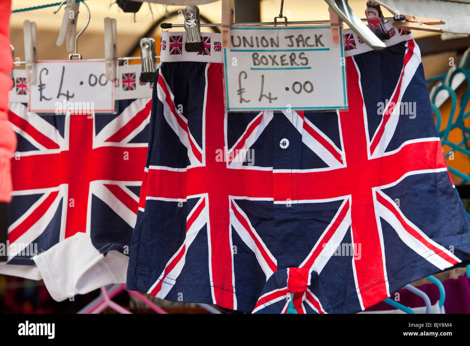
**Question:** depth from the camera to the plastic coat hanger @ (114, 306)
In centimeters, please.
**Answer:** 97.8 cm

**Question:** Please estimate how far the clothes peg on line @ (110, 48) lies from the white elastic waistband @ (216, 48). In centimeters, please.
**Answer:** 17.2 cm

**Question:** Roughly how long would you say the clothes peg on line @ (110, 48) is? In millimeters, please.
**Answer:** 86 mm

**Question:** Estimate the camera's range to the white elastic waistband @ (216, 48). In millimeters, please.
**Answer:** 837 mm

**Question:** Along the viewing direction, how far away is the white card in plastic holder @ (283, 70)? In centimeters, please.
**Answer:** 81.5 cm

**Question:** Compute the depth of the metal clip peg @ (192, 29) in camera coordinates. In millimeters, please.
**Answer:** 816 mm

